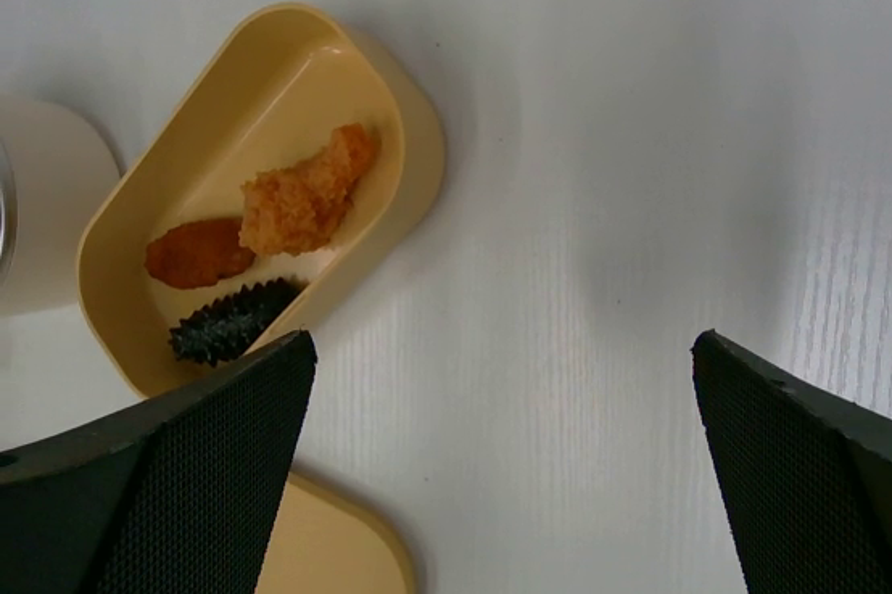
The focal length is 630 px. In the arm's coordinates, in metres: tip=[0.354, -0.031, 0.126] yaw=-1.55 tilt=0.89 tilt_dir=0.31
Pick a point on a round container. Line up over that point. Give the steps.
Round container: pixel (58, 171)
Where the gripper would land: (594, 300)
Error right in the image ~ -0.251 m
Error up in the image ~ 0.055 m
Image right, in the arm's axes = (cos(yaw), sin(yaw)) = (cos(-1.55), sin(-1.55)) = (0.021, -1.000)
Image up, in the arm's axes = (-sin(yaw), cos(yaw)) = (1.000, 0.021)
Move = error right * image right + error up * image up = -0.251 * (0.021, -1.000) + 0.055 * (1.000, 0.021) = (0.050, 0.252) m
Target = tip + move = (0.354, -0.031) + (0.050, 0.252) = (0.404, 0.221) m
Length of the move = sqrt(0.050**2 + 0.252**2) = 0.257 m
Lined up before moving (within 0.02 m)? 0.257 >= 0.02, so no
